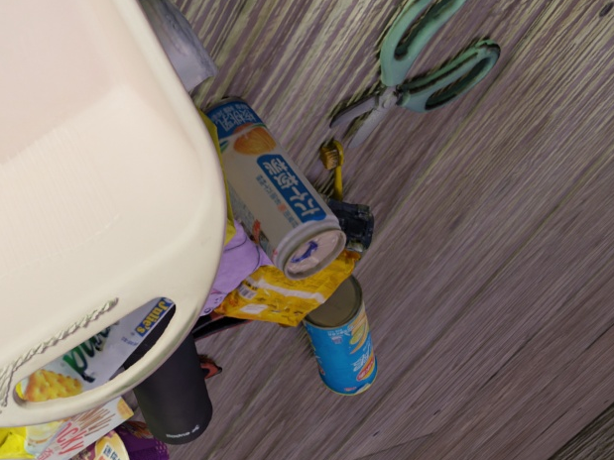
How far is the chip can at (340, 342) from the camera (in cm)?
100.6
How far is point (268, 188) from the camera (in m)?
0.612
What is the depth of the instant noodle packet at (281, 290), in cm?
85.4
